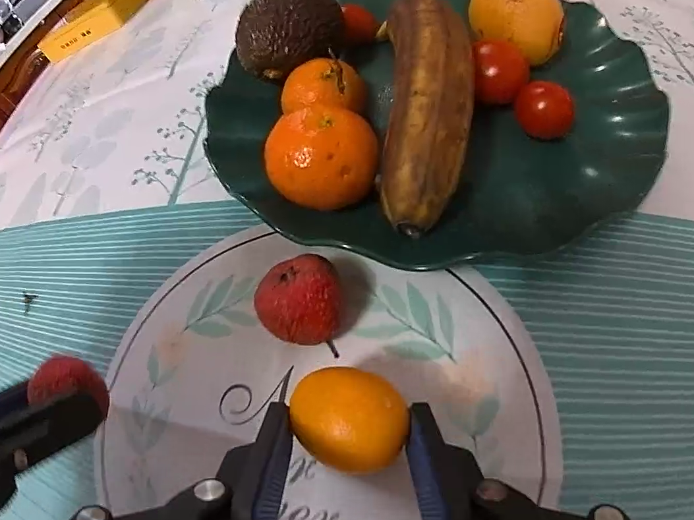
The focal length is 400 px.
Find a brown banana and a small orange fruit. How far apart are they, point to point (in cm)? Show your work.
Brown banana: at (429, 105), depth ~ 12.8 cm
Small orange fruit: at (349, 419), depth ~ 10.6 cm
Difference across the image ~ 10.6 cm
Depth difference = 12.8 - 10.6 = 2.2 cm
Total distance = sqrt(difference across the image**2 + depth difference**2) = sqrt(10.6**2 + 2.2**2) = 10.8 cm
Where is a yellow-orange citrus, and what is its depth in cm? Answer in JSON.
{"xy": [517, 16], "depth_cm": 14.7}
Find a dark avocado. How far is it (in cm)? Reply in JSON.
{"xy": [288, 27], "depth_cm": 15.9}
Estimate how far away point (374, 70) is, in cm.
19.9
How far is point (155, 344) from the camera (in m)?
0.18
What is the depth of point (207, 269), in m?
0.18
